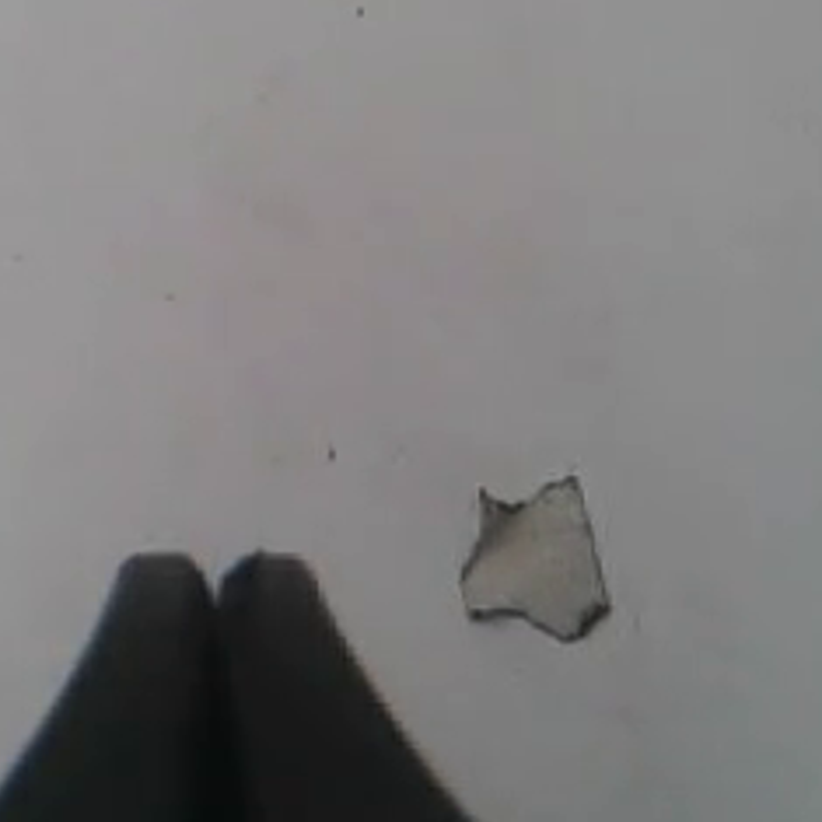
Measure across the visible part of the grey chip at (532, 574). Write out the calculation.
Real size ≈ 1.7 cm
Opposite edges: (522, 499), (540, 631)
Apparent size = √((540 − 522)² + (631 − 499)²) = 133 px
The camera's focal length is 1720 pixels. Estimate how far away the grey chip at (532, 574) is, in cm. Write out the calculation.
Distance from the camera = focal length × real size / apparent size = 1720 × 1.7 / 133 = 22.0 cm
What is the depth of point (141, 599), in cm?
10.8
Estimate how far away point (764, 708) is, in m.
0.222
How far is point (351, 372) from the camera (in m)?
0.229
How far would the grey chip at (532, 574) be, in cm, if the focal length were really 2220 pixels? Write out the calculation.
Distance from the camera = focal length × real size / apparent size = 2220 × 1.7 / 133 = 28.4 cm
